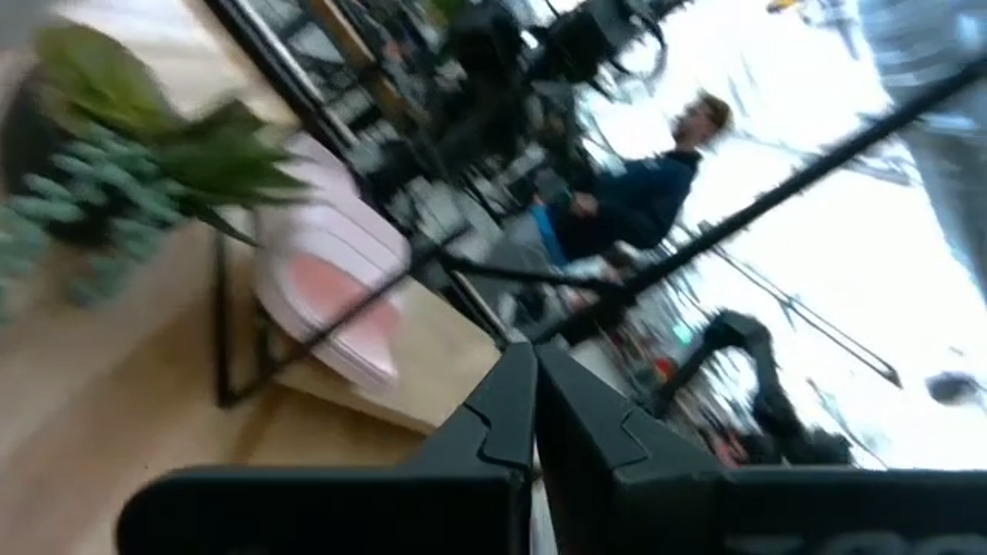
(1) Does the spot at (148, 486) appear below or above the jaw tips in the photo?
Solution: In the photo, the spot at (148, 486) is below the jaw tips.
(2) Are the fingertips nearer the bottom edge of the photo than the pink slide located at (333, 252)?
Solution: Yes.
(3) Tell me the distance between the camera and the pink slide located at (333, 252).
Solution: Looks like 12.4 in.
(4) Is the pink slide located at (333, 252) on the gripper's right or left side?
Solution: Left, as far as I can tell.
